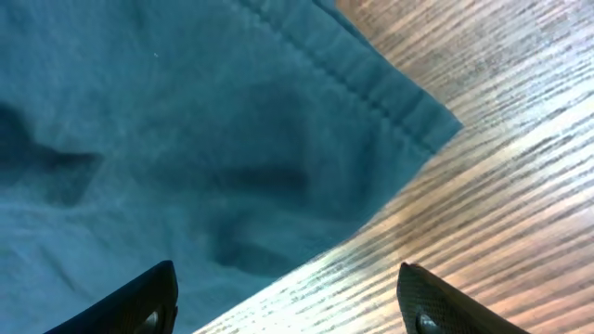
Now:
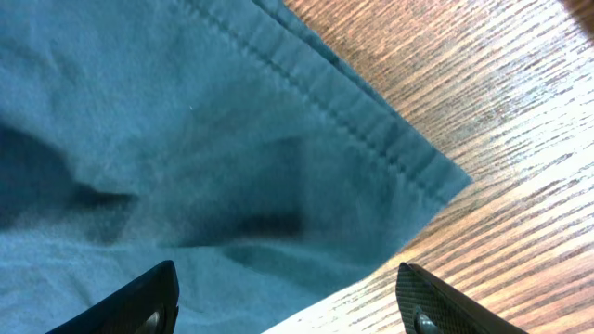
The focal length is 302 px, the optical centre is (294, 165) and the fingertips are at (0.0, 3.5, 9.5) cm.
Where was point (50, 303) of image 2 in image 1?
[22, 277]
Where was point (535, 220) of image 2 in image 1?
[526, 180]
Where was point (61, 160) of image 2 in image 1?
[18, 121]
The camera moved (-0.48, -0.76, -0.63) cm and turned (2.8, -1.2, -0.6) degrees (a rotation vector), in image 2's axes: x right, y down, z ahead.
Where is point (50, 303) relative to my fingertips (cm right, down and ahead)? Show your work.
Same point in image 1: (22, 277)
Lens distortion: small
Without the rotation = (22, 277) rotated by (-2.8, 1.2, 0.6) degrees = (27, 289)
Disparity in x = 27 - 50 = -23 px
Pixels from centre = 27 - 294 = -267 px
Depth = (focal length · move right - pixels from centre · move ahead) / disparity = (302 · (-0.48) - (-267) · (-0.63)) / (-23) = (-144.96 - 168.21) / (-23) = -313.17 / (-23) = 13.6 cm
Right of the camera = (x - centre x) · depth / focal length = (50 - 294) · 13.6 / 302 = -11.0 cm
Down from the camera = (y - centre y) · depth / focal length = (303 - 165) · 13.6 / 302 = 6.2 cm
Offset = (right, down, depth) - fingertips = (-11.0, 6.2, 13.6) - (0.0, 3.5, 9.5) = (-11.0, 2.7, 4.1) cm
Between the fingers? no
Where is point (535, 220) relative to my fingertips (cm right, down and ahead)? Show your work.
Same point in image 1: (526, 180)
Lens distortion: small
Without the rotation = (526, 180) rotated by (-2.8, 1.2, 0.6) degrees = (537, 198)
Disparity in y = 198 - 220 = -22 px
Pixels from centre = 198 - 165 = 33 px
Depth = (focal length · move down - pixels from centre · move ahead) / disparity = (302 · (-0.76) - 33 · (-0.63)) / (-22) = (-229.52 - (-20.79)) / (-22) = -208.73 / (-22) = 9.5 cm
Right of the camera = (x - centre x) · depth / focal length = (535 - 294) · 9.5 / 302 = 7.6 cm
Down from the camera = (y - centre y) · depth / focal length = (220 - 165) · 9.5 / 302 = 1.7 cm
Offset = (right, down, depth) - fingertips = (7.6, 1.7, 9.5) - (0.0, 3.5, 9.5) = (7.6, -1.8, 0.0) cm
Between the fingers? no
